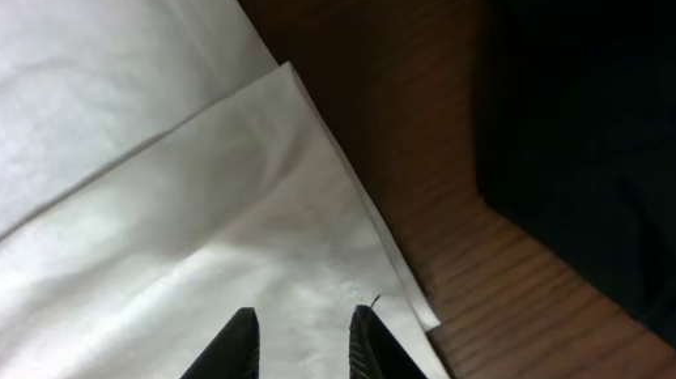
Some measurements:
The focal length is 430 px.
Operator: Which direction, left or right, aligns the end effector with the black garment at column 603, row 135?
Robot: right
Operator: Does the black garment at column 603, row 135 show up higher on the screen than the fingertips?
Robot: yes
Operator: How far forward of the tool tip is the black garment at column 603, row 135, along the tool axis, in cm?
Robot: 3.4
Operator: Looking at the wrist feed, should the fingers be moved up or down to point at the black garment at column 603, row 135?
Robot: up
